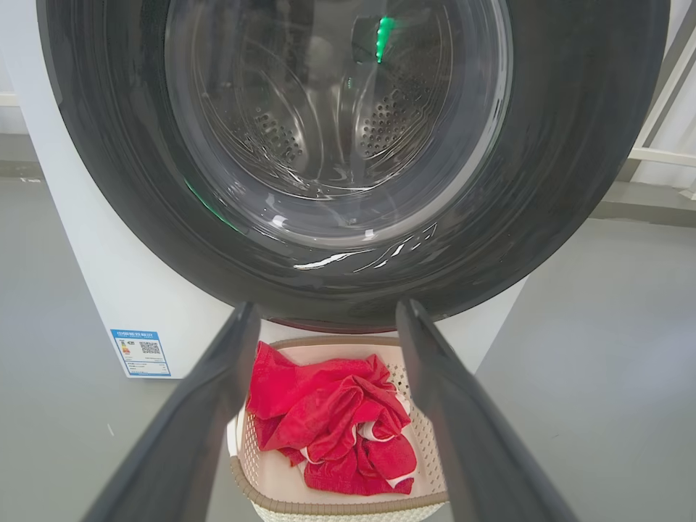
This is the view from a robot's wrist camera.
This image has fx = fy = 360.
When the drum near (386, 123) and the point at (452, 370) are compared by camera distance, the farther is the drum near (386, 123).
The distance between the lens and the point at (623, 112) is 277 millimeters.
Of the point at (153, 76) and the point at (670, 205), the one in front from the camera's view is the point at (153, 76).
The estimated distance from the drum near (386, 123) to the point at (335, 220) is 124 millimeters.
